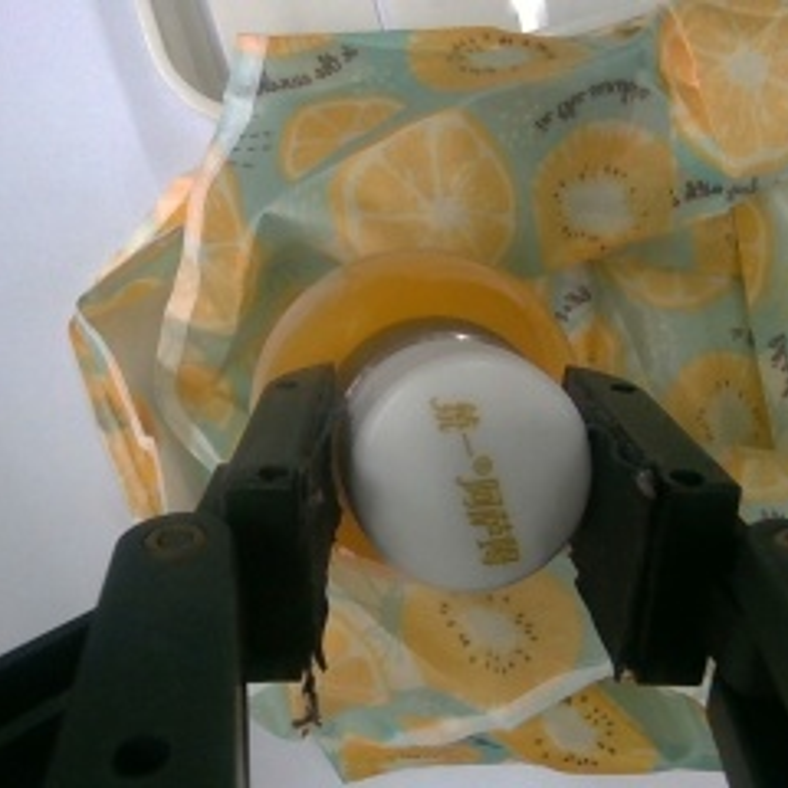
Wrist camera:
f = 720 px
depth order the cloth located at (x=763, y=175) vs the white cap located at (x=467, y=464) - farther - The cloth.
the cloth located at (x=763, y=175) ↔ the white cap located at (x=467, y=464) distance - 15.4 cm.
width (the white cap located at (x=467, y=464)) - 3.1 cm.
